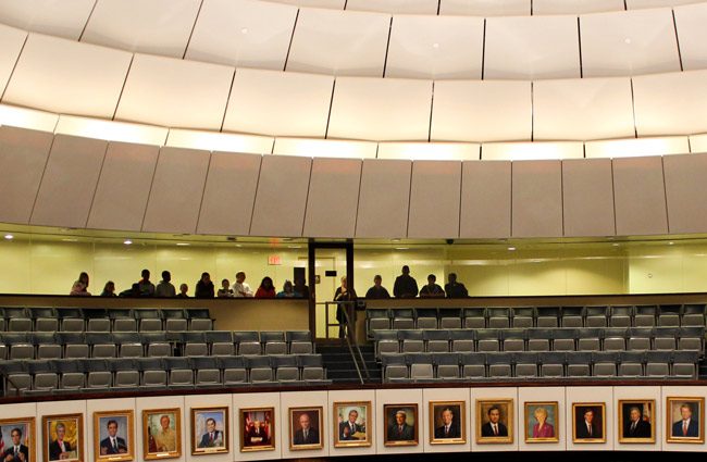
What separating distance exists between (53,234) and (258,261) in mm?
4608

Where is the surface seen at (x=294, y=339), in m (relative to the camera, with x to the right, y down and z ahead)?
(-1.23, 2.25, 22.48)

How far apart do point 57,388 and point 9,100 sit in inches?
270

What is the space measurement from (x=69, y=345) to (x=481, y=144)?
11099mm

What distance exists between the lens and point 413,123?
25.6 metres

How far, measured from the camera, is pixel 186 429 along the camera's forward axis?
18891 millimetres

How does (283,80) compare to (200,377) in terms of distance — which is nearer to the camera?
(200,377)

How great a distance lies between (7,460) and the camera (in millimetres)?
16203

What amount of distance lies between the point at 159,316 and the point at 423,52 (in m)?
8.47

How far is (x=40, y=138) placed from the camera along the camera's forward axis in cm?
2111

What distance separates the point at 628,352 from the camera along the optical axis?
21.3 m

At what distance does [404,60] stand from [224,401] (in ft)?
31.7

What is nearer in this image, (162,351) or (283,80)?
(162,351)

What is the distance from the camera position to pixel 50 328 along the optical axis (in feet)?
69.2

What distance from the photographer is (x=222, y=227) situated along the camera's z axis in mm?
23406

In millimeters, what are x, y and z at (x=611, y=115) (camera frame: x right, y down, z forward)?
(6032, -2692, 25328)

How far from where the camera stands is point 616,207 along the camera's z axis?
2403 centimetres

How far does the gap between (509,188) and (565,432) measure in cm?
615

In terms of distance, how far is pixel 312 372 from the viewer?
2081 cm

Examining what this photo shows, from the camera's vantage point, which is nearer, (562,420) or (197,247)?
(562,420)

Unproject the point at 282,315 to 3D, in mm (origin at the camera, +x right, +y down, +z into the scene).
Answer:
(-1621, 1931, 24688)
